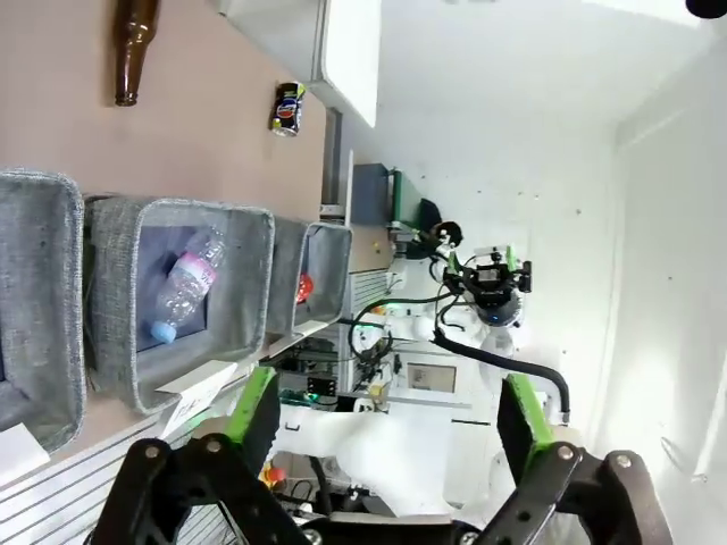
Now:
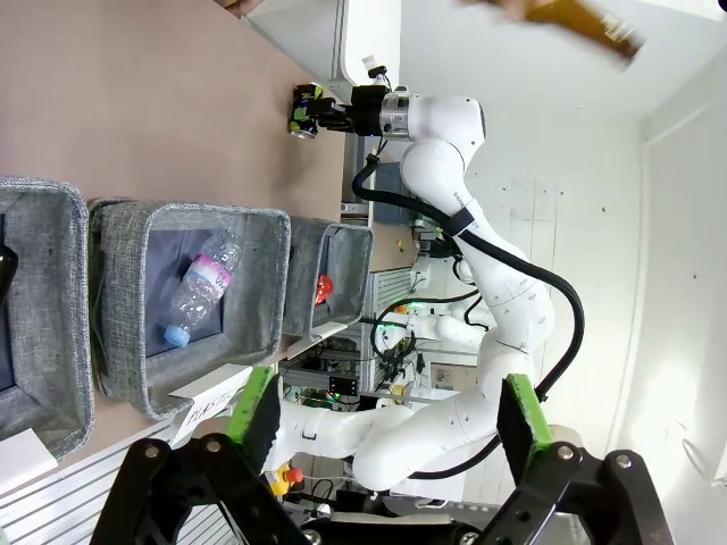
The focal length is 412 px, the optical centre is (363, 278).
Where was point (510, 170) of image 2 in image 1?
[486, 173]
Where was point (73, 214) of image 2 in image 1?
[68, 206]
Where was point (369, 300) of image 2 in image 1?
[347, 300]
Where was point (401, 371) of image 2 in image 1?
[378, 372]
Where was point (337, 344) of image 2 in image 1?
[315, 345]
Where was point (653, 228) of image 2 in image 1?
[628, 230]
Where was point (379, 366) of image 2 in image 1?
[357, 366]
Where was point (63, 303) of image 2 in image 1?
[55, 296]
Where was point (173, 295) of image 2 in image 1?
[159, 291]
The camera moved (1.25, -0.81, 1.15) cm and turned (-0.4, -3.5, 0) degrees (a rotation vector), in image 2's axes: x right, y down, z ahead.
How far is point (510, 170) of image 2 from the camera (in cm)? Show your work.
In image 1: (486, 173)
Lens distortion: too large to triangulate
Depth ≈ 325.8 cm
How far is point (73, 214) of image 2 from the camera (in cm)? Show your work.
In image 1: (68, 206)
Lens distortion: too large to triangulate
Depth ≈ 25.7 cm
